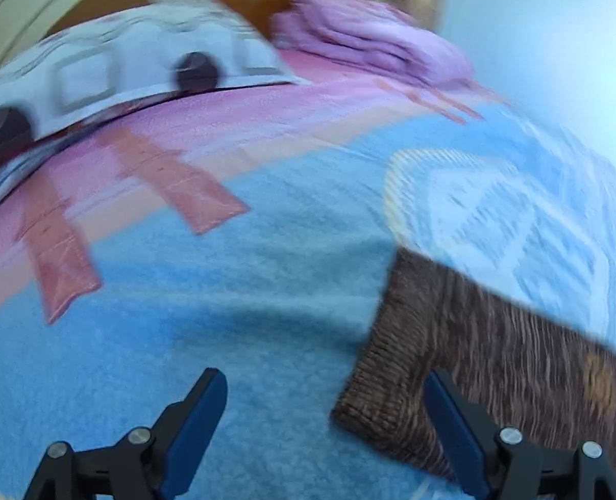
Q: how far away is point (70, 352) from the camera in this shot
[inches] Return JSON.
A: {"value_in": 5}
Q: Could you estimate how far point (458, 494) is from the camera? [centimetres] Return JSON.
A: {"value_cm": 10}
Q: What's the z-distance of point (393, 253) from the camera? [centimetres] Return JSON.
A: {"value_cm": 21}
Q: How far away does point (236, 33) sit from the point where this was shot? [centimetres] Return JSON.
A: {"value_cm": 39}
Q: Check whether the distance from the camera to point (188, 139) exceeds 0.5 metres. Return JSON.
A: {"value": false}
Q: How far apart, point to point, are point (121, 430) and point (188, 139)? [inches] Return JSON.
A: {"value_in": 11}
